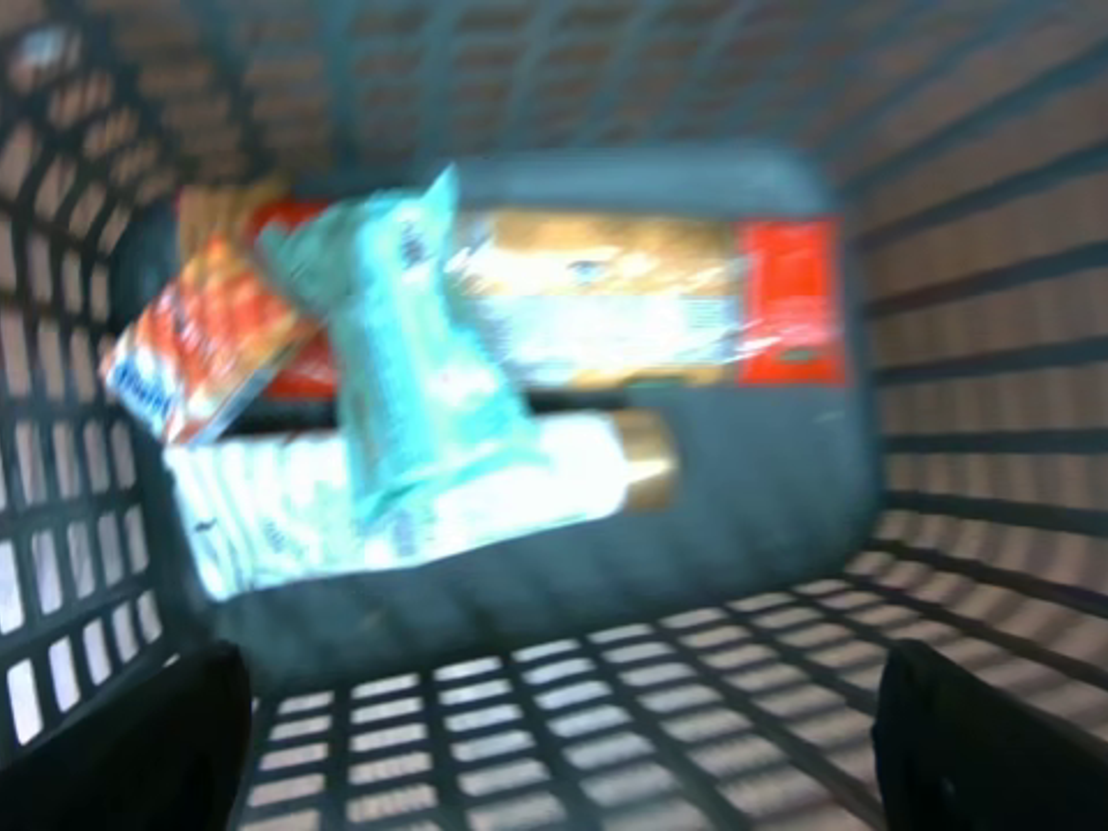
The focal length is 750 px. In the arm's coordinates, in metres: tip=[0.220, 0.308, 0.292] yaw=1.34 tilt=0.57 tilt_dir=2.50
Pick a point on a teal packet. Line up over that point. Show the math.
Teal packet: pixel (435, 414)
Where the gripper would land: (414, 528)
Gap right in the picture: about 0.005 m
Gap up in the picture: about 0.048 m
Picture right, in the arm's axes = (cos(yaw), sin(yaw)) = (cos(1.34), sin(1.34)) = (0.229, 0.973)
Picture up, in the arm's axes = (-sin(yaw), cos(yaw)) = (-0.973, 0.229)
Move = gap right * picture right + gap up * picture up = 0.005 * (0.229, 0.973) + 0.048 * (-0.973, 0.229) = (-0.046, 0.016) m
New position = tip + move = (0.220, 0.308) + (-0.046, 0.016) = (0.174, 0.324) m
Length of the move = sqrt((-0.046)^2 + 0.016^2) = 0.049 m
Lined up to begin with (within 0.02 m)? 0.049 >= 0.02, so no
